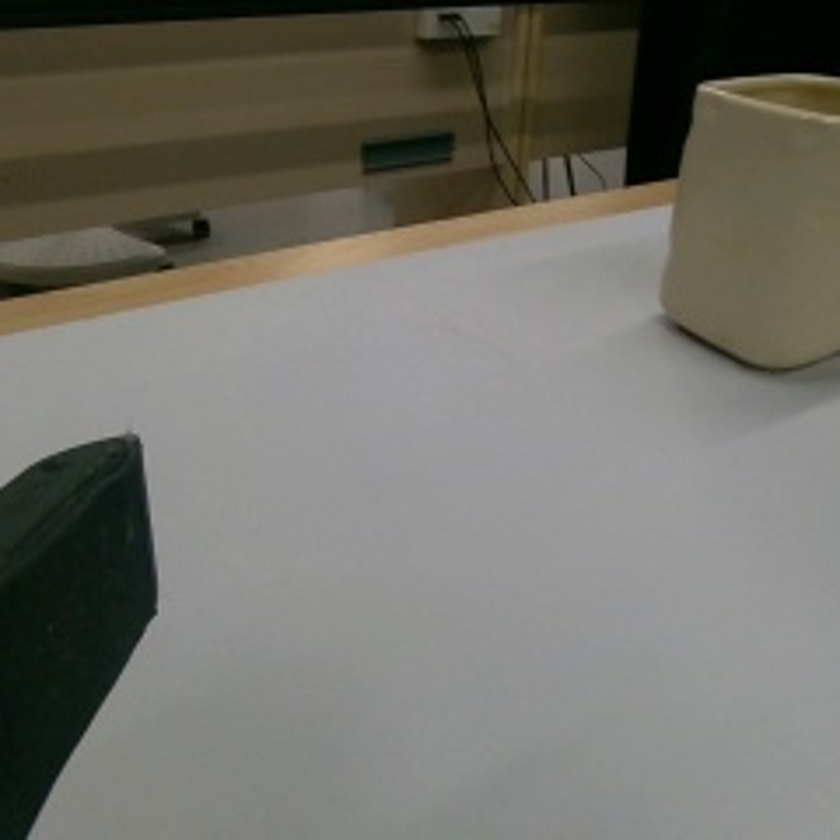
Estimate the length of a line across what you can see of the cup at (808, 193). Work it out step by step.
Actual size ≈ 13.5 cm
Opposite edges: (774, 366), (832, 77)
Apparent size = sqrt((832 - 774)^2 + (366 - 77)^2) = 295 px
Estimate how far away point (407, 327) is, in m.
0.370
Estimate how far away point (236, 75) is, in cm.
133.1
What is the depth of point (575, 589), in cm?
22.7
